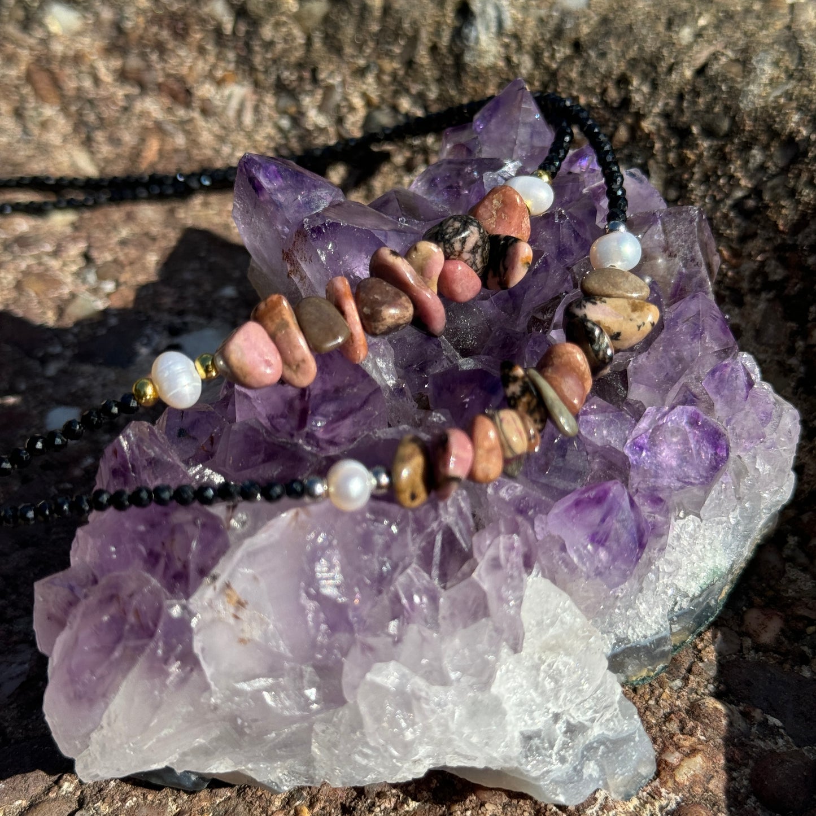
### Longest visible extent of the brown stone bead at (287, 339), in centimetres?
My estimate is 1.0 centimetres.

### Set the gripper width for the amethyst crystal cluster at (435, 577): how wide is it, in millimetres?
Approximately 84 millimetres.

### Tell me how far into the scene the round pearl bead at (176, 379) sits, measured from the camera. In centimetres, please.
Roughly 13.7 centimetres.

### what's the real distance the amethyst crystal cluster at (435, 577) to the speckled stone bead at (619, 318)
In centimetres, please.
Somewhere around 3.6 centimetres.

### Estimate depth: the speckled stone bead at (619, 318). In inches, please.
It's about 5.5 inches away.

